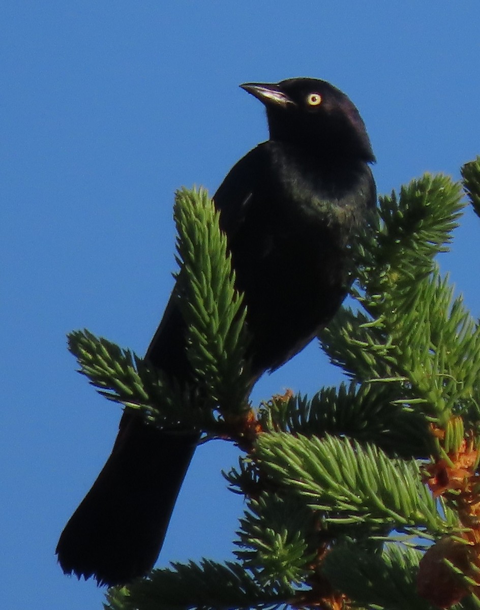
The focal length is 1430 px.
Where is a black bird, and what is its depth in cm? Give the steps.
Position in the image: (279, 290)
Endpoints: (96, 576), (349, 100)
Apparent span = √((349 − 96)² + (576 − 100)²) = 539 px
Physical span ≈ 20.5 cm
Depth = focal length × physical span / apparent span = 1430 × 20.5 / 539 = 54.4 cm
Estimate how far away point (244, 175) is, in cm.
58.3
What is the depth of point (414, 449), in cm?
37.2
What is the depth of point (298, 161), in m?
0.586
